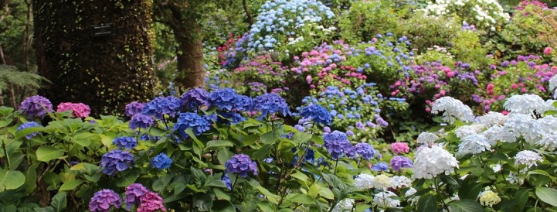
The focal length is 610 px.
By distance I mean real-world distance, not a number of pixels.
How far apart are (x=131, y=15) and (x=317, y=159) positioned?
1.50 meters

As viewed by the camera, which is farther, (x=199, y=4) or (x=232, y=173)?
(x=199, y=4)

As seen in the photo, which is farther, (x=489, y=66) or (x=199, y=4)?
(x=489, y=66)

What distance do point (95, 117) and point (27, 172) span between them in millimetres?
1096

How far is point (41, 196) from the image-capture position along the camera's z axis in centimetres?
273

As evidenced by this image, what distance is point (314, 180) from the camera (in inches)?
97.9

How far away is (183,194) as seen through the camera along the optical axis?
2.13 m

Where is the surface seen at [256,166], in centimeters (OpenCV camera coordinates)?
(-8, 24, 236)

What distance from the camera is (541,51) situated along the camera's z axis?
27.6 feet

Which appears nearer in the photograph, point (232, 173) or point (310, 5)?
point (232, 173)

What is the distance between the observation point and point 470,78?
6.82 metres

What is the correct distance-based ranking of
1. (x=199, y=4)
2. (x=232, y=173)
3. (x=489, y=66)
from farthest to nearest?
1. (x=489, y=66)
2. (x=199, y=4)
3. (x=232, y=173)

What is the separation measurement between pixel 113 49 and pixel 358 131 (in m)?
2.71

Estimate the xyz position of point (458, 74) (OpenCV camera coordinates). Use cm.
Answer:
(204, -35, 685)

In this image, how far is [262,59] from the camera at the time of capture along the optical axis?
6.95m

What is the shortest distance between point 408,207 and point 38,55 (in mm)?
2347

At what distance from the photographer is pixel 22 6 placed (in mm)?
6665

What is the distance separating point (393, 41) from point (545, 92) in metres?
2.07

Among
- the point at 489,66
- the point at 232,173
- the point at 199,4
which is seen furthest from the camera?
the point at 489,66

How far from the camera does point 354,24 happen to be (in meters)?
8.20

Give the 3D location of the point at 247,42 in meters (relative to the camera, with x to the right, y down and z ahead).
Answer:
(-0.42, -0.86, 8.23)

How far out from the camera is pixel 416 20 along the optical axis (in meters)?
8.32

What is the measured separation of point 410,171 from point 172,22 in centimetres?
369
